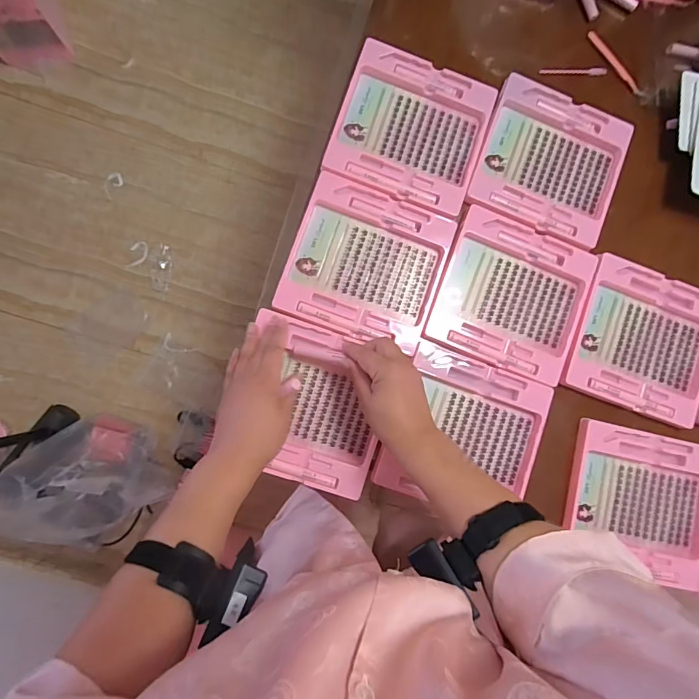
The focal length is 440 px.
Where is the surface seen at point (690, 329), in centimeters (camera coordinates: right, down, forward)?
(48.0, -2.8, 62.0)

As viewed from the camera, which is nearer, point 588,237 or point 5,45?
point 588,237

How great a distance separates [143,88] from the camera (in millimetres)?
1370

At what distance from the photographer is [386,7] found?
751 millimetres

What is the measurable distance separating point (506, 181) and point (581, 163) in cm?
12.0

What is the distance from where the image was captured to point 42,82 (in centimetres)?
135.1

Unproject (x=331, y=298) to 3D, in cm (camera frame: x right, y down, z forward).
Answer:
(-2.3, -6.6, 56.5)

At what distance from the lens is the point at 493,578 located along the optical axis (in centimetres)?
36.1

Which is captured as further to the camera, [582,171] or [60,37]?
[60,37]

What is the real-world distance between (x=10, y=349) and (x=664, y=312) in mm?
1589

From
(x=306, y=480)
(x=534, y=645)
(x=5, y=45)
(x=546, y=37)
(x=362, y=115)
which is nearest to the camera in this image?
(x=534, y=645)

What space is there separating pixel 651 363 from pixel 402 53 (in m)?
0.547

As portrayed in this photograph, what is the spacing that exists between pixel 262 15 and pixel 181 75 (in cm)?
33.6

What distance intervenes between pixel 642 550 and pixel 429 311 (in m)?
0.423

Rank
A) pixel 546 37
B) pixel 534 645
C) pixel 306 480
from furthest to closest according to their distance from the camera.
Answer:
1. pixel 546 37
2. pixel 306 480
3. pixel 534 645

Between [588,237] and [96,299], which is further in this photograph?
[96,299]

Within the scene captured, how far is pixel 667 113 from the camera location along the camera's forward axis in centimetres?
63.1

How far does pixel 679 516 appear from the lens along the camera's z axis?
0.602 m

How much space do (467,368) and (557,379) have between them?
0.401 feet

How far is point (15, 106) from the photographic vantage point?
1343mm

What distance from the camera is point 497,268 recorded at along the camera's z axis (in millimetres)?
600

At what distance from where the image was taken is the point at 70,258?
4.376 feet

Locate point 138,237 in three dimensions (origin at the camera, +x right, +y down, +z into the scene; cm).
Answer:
(-65.6, -34.7, 136.5)
